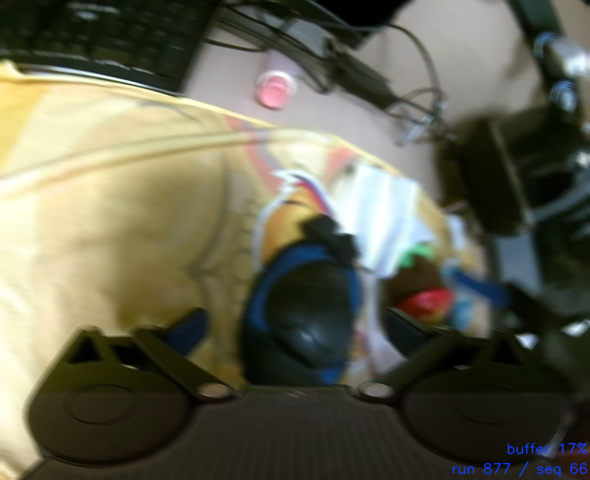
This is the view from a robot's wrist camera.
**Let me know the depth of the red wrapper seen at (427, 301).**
I'd say 21.2 centimeters.

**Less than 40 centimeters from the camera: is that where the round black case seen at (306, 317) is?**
Yes

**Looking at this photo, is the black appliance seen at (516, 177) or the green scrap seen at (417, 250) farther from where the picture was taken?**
The black appliance, by depth.

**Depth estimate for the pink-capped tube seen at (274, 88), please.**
Maybe 22.1 centimeters.

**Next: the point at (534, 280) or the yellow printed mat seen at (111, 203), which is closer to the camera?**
the yellow printed mat seen at (111, 203)

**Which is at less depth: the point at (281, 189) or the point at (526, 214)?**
The nearer one is the point at (281, 189).

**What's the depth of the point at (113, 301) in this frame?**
It's 13.1 centimeters away.

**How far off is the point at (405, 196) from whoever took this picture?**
I'd estimate 25.2 centimeters.

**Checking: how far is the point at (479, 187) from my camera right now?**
About 36.3 centimeters.

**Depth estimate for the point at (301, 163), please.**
Looks like 25.0 centimeters.

